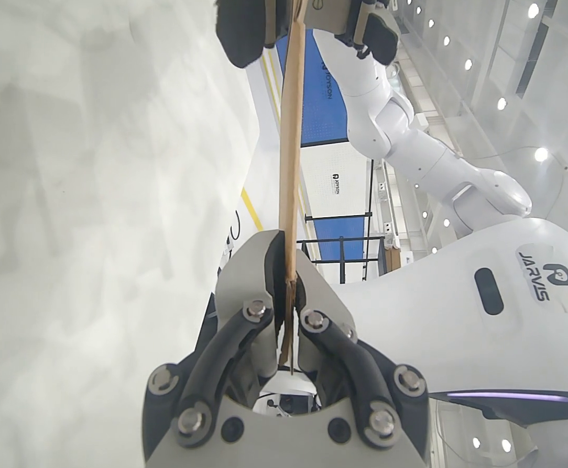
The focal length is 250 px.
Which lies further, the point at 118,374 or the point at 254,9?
the point at 118,374

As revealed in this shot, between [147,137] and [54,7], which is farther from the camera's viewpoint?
[147,137]

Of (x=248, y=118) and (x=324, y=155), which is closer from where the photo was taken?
(x=248, y=118)

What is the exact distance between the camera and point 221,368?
0.224 ft

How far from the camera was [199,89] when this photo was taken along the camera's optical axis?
1.291 feet

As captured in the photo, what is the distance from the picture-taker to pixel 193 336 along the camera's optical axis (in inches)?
13.11

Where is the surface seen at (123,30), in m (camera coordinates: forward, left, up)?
(0.248, 0.158, 0.201)

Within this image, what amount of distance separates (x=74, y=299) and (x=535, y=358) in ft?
1.546

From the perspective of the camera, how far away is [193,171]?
36.6 centimetres

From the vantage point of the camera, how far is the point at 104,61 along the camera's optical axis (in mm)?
227

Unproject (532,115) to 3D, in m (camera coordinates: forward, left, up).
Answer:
(3.760, -3.946, 1.902)

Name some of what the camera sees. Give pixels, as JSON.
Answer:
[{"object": "carton", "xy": [291, 129]}]

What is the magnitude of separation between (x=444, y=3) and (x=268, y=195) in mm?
6320

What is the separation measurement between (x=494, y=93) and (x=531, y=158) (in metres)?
1.472

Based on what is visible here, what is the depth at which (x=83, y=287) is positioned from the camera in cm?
19.4

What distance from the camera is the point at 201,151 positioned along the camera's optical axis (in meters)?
0.392

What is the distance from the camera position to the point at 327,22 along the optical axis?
210 millimetres

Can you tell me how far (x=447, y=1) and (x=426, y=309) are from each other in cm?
756.7
